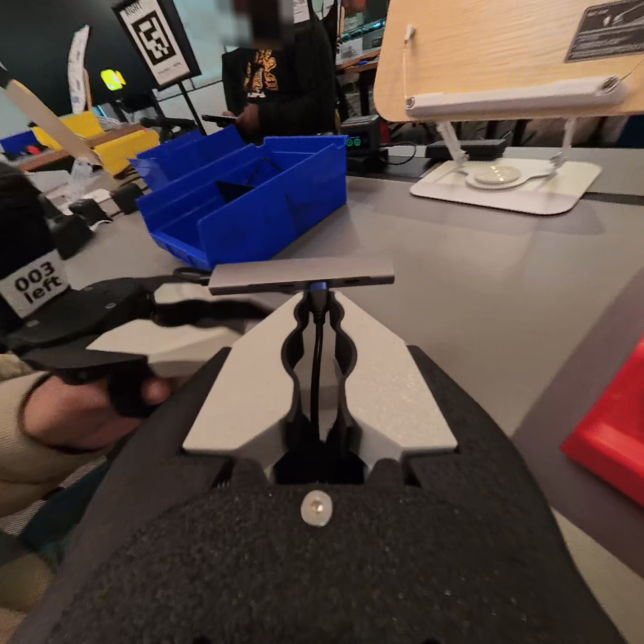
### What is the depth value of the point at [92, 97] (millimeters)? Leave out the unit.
2696

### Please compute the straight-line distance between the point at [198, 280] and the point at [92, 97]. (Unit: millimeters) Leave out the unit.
3997

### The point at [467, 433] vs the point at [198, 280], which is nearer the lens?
point at [467, 433]

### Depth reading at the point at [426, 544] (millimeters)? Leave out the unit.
45

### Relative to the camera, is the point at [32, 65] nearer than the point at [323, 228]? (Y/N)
N

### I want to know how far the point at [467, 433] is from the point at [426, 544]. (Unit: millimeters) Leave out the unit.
30

